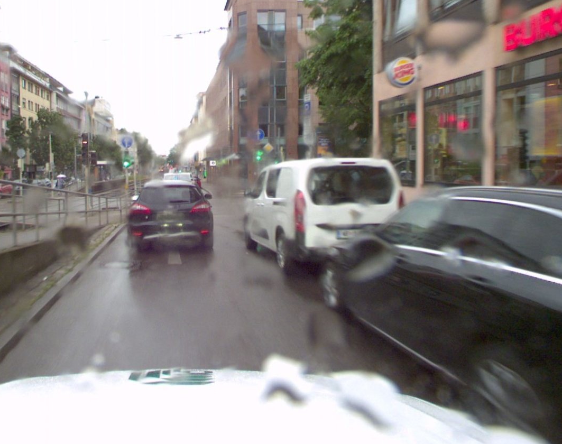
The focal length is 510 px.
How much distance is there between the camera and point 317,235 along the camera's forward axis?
7.86m

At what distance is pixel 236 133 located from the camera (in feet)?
152

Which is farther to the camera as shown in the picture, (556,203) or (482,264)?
(482,264)

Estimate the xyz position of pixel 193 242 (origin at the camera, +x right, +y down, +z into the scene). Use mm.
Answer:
(-1805, 393, 10058)

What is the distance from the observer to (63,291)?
20.9 ft

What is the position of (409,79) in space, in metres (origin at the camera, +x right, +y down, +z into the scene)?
(2.66, -3.17, 12.07)

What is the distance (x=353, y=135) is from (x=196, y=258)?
31452mm

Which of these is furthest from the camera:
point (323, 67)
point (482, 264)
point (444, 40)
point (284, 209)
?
point (323, 67)

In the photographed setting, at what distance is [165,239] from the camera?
9.84 meters

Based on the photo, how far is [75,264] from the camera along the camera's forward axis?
7969 millimetres

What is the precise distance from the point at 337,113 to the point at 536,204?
39.9m

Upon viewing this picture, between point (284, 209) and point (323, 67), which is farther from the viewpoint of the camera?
point (323, 67)

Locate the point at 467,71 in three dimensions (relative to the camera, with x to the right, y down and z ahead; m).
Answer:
(3.31, -2.83, 10.46)

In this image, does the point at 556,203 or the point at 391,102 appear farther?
the point at 391,102

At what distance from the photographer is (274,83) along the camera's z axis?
4548 centimetres

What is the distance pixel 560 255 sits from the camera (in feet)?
9.98

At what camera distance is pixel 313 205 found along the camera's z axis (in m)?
7.82

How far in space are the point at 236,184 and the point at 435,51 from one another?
36.3m

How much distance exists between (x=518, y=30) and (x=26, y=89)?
72.3 meters

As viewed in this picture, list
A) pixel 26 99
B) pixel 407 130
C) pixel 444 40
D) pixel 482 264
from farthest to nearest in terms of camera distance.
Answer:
pixel 26 99, pixel 407 130, pixel 444 40, pixel 482 264

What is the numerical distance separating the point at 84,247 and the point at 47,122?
64659 millimetres

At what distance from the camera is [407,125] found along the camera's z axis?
13.2m

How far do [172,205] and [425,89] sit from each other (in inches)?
245
